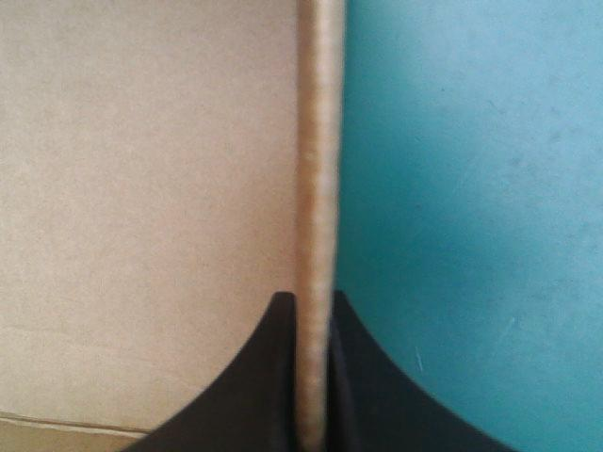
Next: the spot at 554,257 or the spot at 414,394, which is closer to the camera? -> spot at 414,394
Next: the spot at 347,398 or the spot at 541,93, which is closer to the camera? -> spot at 347,398
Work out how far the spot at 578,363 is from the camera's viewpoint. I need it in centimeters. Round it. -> 16
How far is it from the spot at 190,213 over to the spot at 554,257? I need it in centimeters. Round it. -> 13
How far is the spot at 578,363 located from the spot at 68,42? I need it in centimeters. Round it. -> 21
